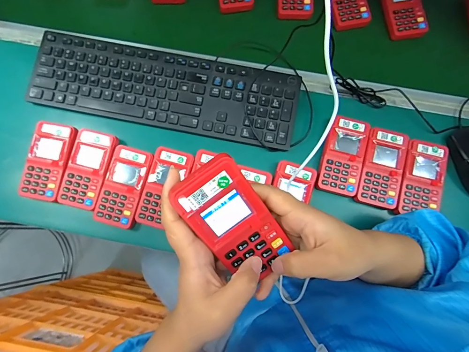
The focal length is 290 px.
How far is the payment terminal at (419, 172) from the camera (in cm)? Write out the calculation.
Endpoints: (419, 140), (405, 213)
True size ≈ 11.3 cm
Size in pixels = √((419 - 405)² + (213 - 140)²) = 74 px
Depth = focal length · true size / size in pixels = 290 · 11.3 / 74 = 44.3 cm
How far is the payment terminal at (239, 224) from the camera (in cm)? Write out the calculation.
Endpoints: (194, 171), (268, 274)
True size ≈ 11.2 cm
Size in pixels = √((268 - 194)² + (274 - 171)²) = 127 px
Depth = focal length · true size / size in pixels = 290 · 11.2 / 127 = 25.6 cm
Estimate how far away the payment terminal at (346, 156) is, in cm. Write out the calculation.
Endpoints: (350, 118), (333, 193)
True size ≈ 11.9 cm
Size in pixels = √((350 - 333)² + (193 - 118)²) = 77 px
Depth = focal length · true size / size in pixels = 290 · 11.9 / 77 = 44.8 cm
